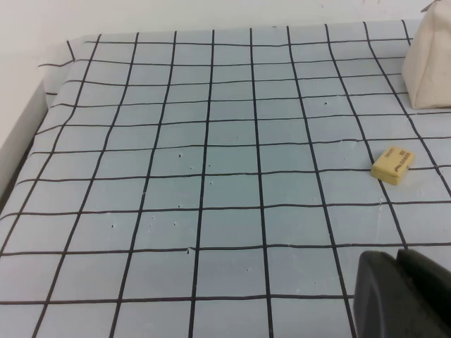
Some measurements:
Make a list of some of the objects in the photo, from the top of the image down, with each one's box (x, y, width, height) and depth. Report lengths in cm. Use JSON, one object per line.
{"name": "beige fabric bag", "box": [402, 0, 49, 108], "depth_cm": 40.1}
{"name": "yellow block", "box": [371, 146, 43, 39], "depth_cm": 35.1}

